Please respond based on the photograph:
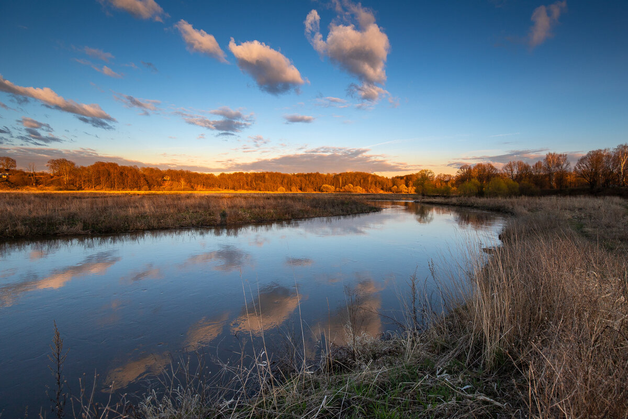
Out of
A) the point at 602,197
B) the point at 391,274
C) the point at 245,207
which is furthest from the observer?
the point at 602,197

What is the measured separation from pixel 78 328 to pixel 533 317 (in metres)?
5.99

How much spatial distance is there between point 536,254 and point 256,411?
5.41 meters

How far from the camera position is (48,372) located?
2941 millimetres

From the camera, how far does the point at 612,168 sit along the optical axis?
4156 cm

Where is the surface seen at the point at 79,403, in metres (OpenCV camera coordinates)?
(-2.25, 1.86, 2.53)

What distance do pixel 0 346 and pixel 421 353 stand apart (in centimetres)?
524

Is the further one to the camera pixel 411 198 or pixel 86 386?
pixel 411 198

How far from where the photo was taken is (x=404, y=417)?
195 centimetres

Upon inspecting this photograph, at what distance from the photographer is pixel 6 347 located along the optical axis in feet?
11.1

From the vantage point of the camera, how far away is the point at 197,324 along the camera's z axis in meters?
4.09

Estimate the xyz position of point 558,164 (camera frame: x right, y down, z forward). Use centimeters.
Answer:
(5097, -934, 5491)

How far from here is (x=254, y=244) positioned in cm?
1014

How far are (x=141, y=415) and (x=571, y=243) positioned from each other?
6912 millimetres

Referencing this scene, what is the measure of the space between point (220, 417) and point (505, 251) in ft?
23.4

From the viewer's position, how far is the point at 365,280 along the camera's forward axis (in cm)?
617

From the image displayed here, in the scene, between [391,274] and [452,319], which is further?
[391,274]

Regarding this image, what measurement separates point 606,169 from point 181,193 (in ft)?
237

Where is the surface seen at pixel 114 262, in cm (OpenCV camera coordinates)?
(-557, 149, 736)

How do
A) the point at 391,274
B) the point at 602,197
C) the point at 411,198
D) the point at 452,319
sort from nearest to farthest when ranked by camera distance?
the point at 452,319 → the point at 391,274 → the point at 602,197 → the point at 411,198

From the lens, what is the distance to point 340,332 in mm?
3854

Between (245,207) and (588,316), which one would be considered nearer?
(588,316)

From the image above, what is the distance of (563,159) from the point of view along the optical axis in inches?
2154
